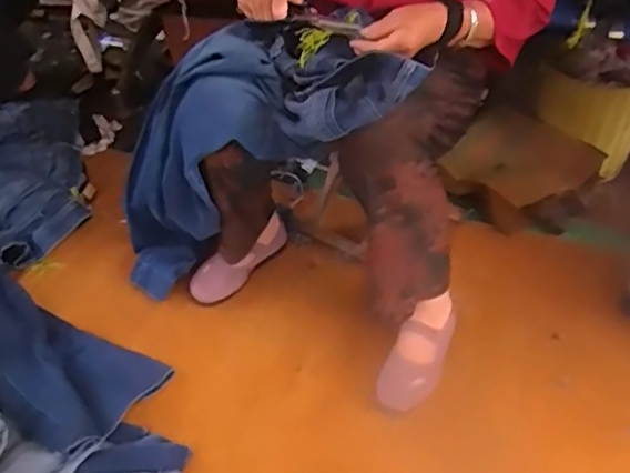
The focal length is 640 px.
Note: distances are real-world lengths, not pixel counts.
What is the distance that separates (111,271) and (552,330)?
0.803m

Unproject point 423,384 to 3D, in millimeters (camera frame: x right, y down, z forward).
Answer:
(170, 233, 1005)

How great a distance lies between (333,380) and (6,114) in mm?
874

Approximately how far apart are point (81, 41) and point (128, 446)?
0.958 m

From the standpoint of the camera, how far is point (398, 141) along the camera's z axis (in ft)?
2.608

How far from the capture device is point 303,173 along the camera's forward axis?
1.463 m

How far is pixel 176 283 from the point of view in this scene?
46.35 inches

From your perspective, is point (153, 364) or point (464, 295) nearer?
point (153, 364)

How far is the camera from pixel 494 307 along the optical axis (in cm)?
113.9

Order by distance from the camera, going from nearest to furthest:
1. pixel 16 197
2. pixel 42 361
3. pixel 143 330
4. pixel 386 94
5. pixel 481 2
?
pixel 386 94
pixel 481 2
pixel 42 361
pixel 143 330
pixel 16 197

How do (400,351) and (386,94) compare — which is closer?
(386,94)

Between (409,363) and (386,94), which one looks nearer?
(386,94)

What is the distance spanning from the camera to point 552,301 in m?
1.152

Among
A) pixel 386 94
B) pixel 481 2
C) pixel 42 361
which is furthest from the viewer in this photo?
pixel 42 361

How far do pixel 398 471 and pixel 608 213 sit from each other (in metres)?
0.749

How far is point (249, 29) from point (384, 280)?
1.407 ft

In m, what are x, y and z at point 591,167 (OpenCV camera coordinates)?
(0.585, -0.147, 1.351)

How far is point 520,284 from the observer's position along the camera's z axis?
1188 millimetres

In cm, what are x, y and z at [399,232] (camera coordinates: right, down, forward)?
(11.3, -0.5, 85.0)

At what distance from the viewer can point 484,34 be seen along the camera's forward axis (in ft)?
2.945

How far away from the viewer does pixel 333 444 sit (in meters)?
0.981

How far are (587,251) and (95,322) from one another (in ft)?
3.113

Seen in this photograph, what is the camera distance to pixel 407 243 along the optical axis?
2.819ft
